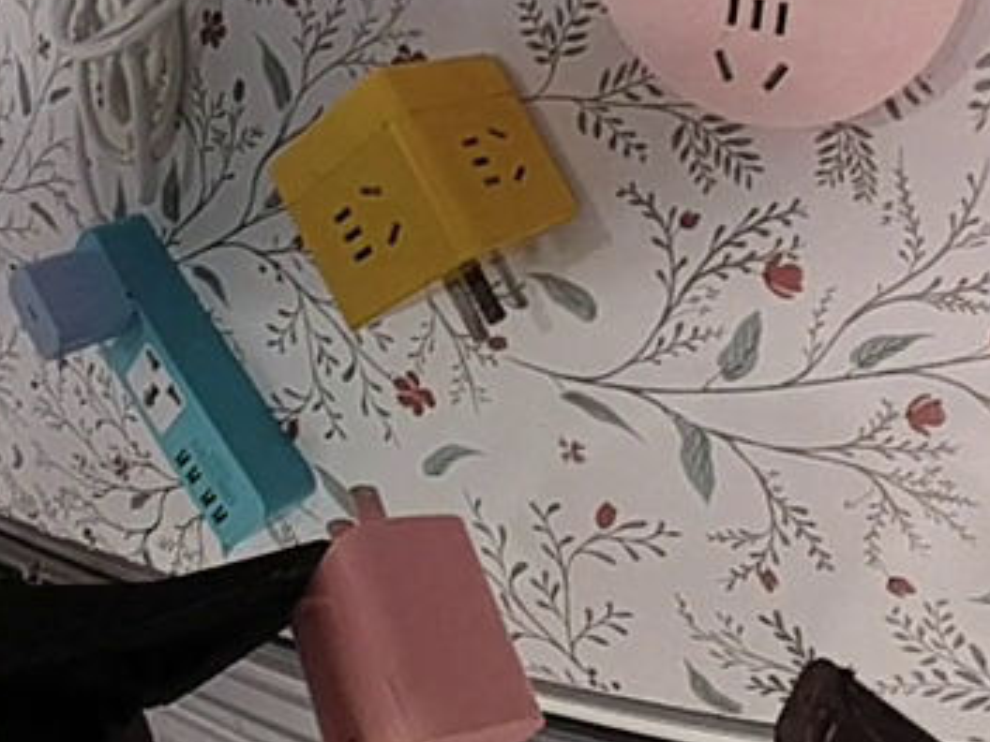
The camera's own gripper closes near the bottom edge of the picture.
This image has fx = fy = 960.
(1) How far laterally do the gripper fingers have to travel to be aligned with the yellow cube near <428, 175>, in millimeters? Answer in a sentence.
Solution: For the fingers to line up with the yellow cube near <428, 175>, the hand should shift 15 millimeters right.
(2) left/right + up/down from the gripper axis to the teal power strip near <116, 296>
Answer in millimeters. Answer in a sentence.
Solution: The alignment correction needed for the teal power strip near <116, 296> in gripper coordinates is 113 millimeters left and 109 millimeters down.
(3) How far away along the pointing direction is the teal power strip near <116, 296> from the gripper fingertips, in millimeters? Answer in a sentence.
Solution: For the fingertips to be even with the teal power strip near <116, 296>, the arm must advance 306 millimeters.
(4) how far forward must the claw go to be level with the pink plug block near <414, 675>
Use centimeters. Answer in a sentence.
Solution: Moving straight along its axis, the tool tip reaches the level of the pink plug block near <414, 675> after 3.9 centimeters.
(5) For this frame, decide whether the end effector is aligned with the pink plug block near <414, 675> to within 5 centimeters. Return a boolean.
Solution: True
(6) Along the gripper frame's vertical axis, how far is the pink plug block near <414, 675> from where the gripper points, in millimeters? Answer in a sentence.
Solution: The TCP, moving up or down in the gripper frame to center on the pink plug block near <414, 675>, needs to go 36 millimeters down.
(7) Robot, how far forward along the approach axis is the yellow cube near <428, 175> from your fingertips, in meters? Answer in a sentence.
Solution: Looking down the gripper's axis, the fingertips are behind the yellow cube near <428, 175> by 0.177 meters.
